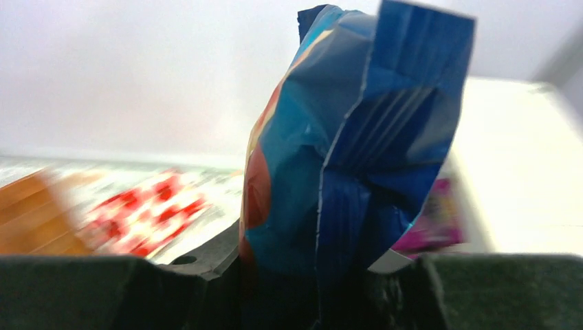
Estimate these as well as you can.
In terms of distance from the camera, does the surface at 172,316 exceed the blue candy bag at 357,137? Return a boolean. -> False
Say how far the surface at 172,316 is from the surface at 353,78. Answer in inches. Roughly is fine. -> 2
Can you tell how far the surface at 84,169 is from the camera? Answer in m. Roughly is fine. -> 0.68
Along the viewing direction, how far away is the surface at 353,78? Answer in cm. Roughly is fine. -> 7
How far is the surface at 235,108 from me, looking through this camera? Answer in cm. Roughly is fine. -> 60
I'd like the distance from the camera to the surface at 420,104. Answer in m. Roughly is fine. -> 0.06
